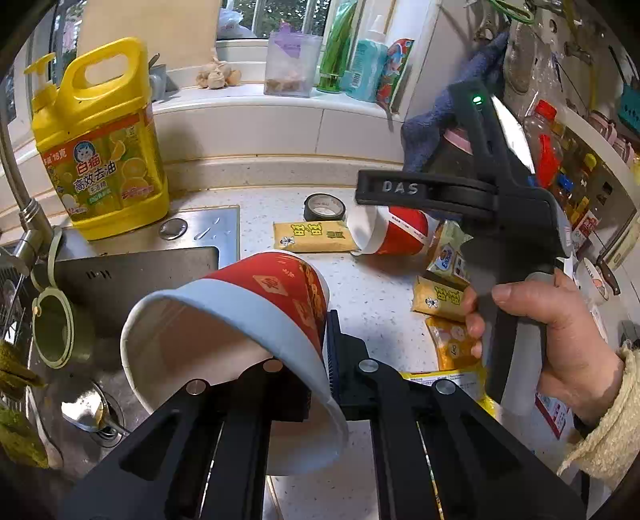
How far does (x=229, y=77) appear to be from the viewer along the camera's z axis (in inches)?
10.55

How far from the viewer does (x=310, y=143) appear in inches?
12.08

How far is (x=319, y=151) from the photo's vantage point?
1.044 ft

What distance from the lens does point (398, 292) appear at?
245 mm

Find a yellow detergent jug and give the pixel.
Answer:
(100, 144)

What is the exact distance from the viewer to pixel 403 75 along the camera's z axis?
25.2cm

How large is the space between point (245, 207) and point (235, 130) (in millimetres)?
101

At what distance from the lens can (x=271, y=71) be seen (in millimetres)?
239

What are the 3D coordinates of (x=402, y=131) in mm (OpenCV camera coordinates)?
(118, -191, 313)

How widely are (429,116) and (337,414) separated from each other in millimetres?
346

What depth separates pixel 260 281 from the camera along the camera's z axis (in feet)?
0.269

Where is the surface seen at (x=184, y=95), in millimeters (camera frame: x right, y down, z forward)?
(-194, -233, 247)

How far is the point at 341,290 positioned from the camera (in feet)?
0.770

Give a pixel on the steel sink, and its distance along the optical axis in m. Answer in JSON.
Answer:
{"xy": [120, 272], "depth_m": 0.201}

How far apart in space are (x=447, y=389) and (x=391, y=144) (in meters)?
0.352

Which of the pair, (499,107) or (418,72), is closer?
(499,107)

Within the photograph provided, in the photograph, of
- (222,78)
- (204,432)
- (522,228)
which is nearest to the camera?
(204,432)

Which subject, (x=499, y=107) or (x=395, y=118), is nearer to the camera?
(x=499, y=107)

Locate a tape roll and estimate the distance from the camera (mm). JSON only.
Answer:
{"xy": [324, 206], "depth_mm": 293}

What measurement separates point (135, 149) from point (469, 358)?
388 mm
